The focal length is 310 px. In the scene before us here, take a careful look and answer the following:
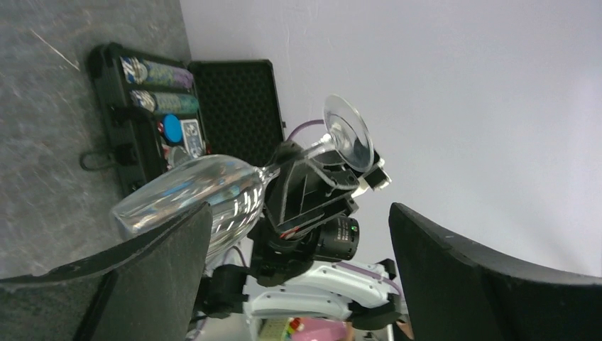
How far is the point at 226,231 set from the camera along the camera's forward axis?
0.647ft

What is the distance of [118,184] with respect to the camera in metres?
0.484

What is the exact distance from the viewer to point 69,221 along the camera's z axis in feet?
1.310

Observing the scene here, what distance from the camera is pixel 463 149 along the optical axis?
0.742 metres

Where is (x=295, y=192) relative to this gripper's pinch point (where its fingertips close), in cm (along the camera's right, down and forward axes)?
(-0.7, 0.0, 12.1)

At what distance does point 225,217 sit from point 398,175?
0.657 metres

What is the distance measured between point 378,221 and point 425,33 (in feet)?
1.555

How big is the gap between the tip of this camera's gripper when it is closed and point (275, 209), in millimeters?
118

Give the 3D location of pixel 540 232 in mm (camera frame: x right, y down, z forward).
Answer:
(579, 151, 750)

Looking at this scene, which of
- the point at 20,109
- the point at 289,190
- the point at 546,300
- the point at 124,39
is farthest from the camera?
the point at 124,39

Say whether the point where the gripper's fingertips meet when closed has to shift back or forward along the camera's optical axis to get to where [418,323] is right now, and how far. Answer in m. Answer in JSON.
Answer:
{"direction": "back", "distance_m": 0.038}

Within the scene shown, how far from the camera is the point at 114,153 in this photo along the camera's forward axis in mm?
465

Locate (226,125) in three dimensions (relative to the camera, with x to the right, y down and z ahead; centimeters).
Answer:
(-18.4, -10.6, 70.6)

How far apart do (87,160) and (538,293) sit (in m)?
0.520

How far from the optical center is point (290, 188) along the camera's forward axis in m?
0.260

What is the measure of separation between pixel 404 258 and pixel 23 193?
0.428 m

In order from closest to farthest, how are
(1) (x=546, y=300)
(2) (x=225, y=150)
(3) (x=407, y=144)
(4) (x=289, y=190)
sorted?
(1) (x=546, y=300), (4) (x=289, y=190), (2) (x=225, y=150), (3) (x=407, y=144)

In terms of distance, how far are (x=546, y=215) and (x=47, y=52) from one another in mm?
1020

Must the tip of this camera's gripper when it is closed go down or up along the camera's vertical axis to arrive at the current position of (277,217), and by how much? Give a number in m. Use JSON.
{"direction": "down", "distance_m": 0.021}

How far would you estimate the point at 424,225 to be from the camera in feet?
0.364

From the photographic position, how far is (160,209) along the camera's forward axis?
0.607ft

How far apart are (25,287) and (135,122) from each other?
45.3 centimetres

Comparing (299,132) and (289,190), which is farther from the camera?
(299,132)

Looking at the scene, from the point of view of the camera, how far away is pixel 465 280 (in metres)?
0.080

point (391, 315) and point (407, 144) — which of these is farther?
point (407, 144)

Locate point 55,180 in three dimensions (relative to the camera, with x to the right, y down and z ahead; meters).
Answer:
(-0.319, 0.011, 0.387)

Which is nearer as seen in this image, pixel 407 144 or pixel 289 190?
pixel 289 190
